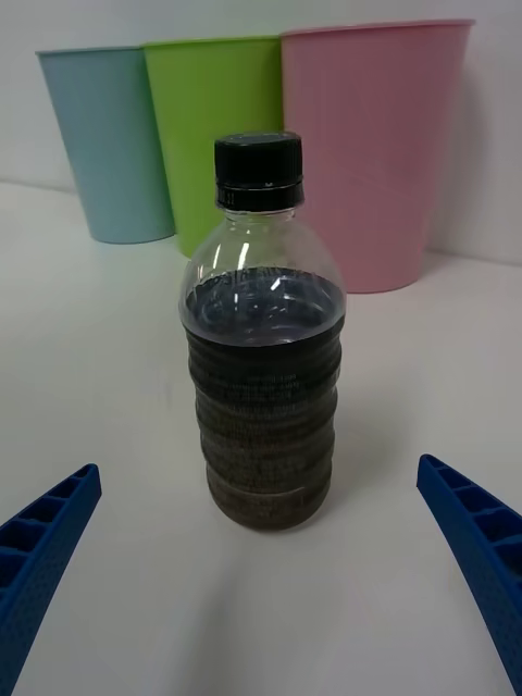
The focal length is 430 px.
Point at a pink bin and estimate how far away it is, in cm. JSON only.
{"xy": [375, 153], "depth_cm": 36.4}
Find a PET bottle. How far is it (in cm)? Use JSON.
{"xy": [262, 338], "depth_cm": 15.4}
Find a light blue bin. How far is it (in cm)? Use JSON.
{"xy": [109, 143], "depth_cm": 51.6}
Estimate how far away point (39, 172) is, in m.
0.856
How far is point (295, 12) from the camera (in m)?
0.467
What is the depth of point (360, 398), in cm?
30.8
